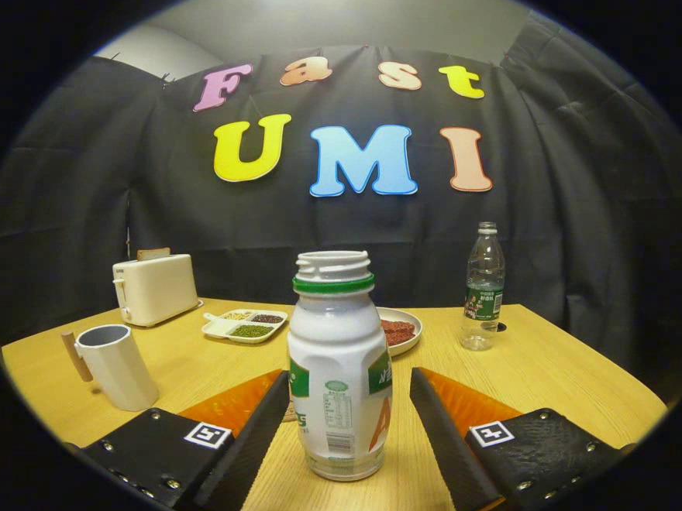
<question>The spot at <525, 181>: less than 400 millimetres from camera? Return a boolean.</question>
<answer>False</answer>
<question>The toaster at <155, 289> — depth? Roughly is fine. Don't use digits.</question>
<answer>Four hundred ninety-five millimetres.</answer>
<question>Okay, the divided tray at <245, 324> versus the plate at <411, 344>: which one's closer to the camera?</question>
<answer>The plate.</answer>
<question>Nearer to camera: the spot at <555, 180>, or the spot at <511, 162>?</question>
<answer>The spot at <555, 180>.</answer>
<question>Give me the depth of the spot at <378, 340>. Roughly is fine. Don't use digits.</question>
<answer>One hundred eight millimetres.</answer>
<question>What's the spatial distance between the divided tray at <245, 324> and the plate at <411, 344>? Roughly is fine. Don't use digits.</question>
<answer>Three hundred twenty-three millimetres.</answer>
